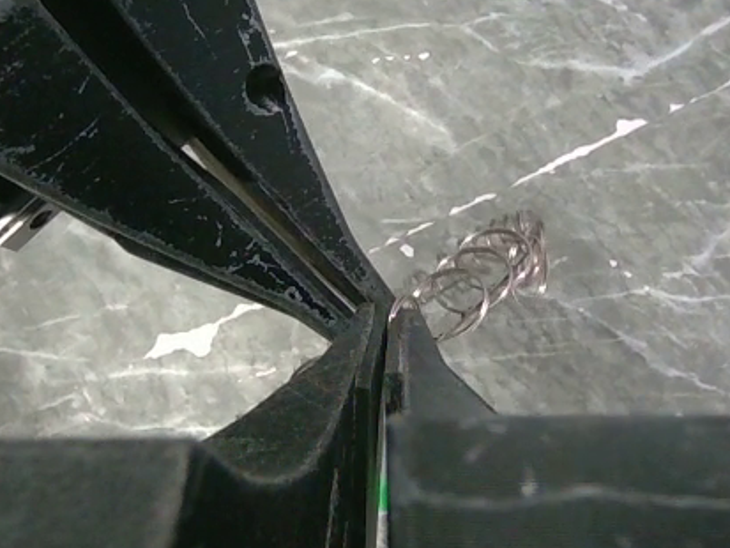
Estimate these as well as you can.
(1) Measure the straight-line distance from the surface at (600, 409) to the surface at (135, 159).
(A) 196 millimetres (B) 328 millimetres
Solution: B
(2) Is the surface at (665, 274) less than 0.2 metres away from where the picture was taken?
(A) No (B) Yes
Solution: A
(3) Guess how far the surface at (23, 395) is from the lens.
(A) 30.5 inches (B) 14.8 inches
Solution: B
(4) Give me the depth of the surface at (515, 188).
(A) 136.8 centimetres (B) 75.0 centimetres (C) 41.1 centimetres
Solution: C
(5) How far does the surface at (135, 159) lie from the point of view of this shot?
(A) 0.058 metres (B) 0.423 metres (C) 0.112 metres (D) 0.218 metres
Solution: C
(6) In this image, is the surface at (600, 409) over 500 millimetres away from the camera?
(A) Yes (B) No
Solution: B
